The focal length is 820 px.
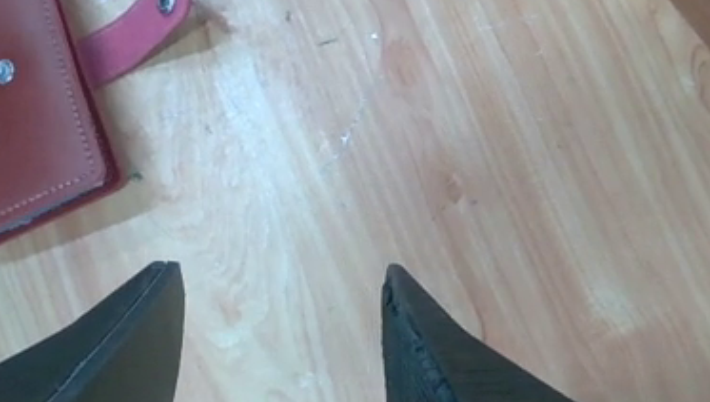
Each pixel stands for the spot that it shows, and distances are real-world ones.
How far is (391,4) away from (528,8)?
0.050 m

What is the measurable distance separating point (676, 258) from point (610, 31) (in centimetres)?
8.2

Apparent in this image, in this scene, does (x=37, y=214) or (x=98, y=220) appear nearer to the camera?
(x=37, y=214)

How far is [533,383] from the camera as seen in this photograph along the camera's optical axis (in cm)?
9.5

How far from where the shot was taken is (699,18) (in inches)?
11.11

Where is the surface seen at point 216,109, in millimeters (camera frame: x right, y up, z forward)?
(-52, 34, 304)

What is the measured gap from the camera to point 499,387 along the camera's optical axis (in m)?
0.091

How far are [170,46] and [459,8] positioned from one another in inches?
4.32

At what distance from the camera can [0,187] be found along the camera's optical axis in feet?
0.926

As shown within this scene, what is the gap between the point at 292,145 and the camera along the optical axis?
11.79 inches

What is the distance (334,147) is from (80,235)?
101mm

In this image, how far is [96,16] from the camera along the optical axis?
0.314 metres

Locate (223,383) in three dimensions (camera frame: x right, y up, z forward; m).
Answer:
(-0.047, -0.065, 0.290)

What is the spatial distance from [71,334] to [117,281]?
0.652 feet

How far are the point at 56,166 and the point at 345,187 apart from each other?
10.2cm

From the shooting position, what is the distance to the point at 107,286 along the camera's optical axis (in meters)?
0.299

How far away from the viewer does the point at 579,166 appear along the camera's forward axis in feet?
0.946

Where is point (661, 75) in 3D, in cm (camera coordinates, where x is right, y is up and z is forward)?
(10.6, 4.4, 29.0)

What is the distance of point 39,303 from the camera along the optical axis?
30.0 cm
